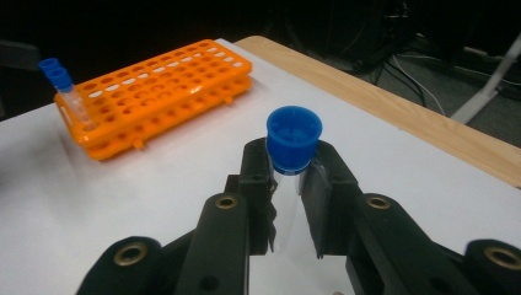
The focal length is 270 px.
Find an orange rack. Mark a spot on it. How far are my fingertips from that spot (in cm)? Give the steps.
Where the fingertips would meet: at (281, 162), depth ≈ 11.2 cm
Orange rack: at (145, 97), depth ≈ 33.3 cm
Ahead = object depth − fingertip depth = 33.3 − 11.2 = 22.1 cm
Right of the fingertips ≈ -15.2 cm
Down from the fingertips ≈ -6.8 cm
Total distance = √(ahead² + right² + down²) = √(22.1² + (-15.2)² + (-6.8)²) = 27.7 cm
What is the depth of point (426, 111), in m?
0.40
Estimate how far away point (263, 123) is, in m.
0.36
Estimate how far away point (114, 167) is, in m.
0.32
